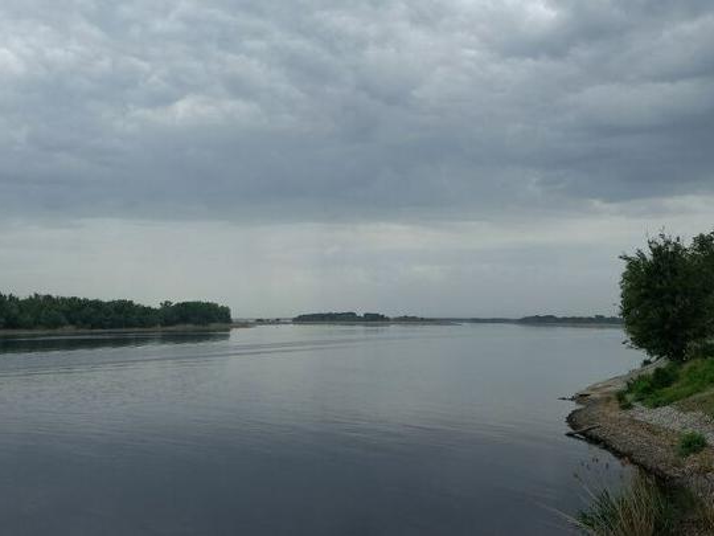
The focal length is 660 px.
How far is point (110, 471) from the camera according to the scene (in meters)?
37.3

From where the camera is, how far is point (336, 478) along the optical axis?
3530 cm

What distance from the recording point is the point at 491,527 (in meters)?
26.9

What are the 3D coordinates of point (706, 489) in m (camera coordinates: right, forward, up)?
(14.33, 26.99, -9.05)

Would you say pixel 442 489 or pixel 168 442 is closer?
pixel 442 489

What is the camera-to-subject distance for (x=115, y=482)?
114 ft

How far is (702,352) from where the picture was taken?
5851 centimetres

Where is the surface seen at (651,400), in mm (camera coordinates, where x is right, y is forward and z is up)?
(22498, 50437, -10111)

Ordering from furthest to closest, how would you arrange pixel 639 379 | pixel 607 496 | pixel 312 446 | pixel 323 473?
pixel 639 379, pixel 312 446, pixel 323 473, pixel 607 496

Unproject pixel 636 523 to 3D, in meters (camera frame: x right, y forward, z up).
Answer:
(8.80, 20.77, -8.03)

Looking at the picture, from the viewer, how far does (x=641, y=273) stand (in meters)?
62.8

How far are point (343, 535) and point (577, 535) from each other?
29.5 ft

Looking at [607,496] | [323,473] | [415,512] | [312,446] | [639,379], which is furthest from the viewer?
[639,379]

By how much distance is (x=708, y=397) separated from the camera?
1673 inches

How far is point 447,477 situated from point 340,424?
18846 mm

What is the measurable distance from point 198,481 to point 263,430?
15.4m

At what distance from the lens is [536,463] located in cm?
3773

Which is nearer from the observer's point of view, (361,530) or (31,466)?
(361,530)

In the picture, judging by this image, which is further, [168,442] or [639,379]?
[639,379]

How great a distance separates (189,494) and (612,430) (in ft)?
92.3

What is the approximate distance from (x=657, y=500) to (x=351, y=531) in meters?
11.7

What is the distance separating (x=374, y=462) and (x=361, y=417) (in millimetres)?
16969

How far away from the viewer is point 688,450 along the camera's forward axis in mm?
34167
